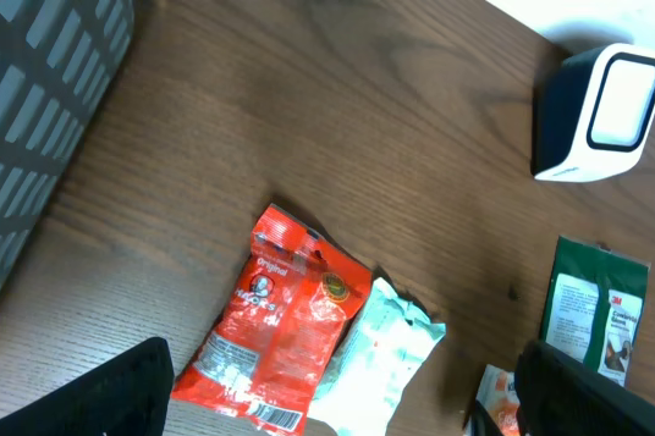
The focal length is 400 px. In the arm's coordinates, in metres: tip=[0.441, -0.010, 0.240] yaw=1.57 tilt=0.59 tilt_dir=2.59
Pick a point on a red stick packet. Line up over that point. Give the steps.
Red stick packet: pixel (253, 374)
Where the gripper would land: (243, 274)
Offset right in the image ≈ 0.008 m
Offset up in the image ≈ -0.075 m
Image right, in the arm's axes = (cos(yaw), sin(yaw)) = (cos(1.57), sin(1.57)) = (0.001, 1.000)
Image up, in the arm's axes = (-sin(yaw), cos(yaw)) = (-1.000, 0.001)
Move = offset right * image right + offset up * image up = 0.008 * (0.001, 1.000) + (-0.075) * (-1.000, 0.001) = (0.075, 0.008) m
Target = tip + move = (0.441, -0.010) + (0.075, 0.008) = (0.516, -0.002) m
Length of the move = sqrt(0.075^2 + 0.008^2) = 0.075 m
Already lined up (within 0.02 m)? 0.075 >= 0.02, so no
